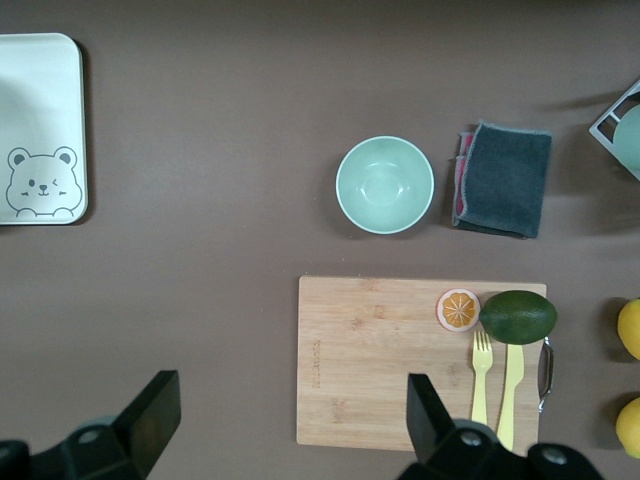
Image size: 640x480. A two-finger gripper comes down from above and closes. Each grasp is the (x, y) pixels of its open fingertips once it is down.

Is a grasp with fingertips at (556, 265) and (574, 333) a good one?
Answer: No

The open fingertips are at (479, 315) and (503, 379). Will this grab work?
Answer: No

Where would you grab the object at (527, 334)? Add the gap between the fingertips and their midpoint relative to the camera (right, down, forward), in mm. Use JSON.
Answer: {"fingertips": [[513, 348], [523, 283]], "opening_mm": 82, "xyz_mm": [244, 93, 479]}

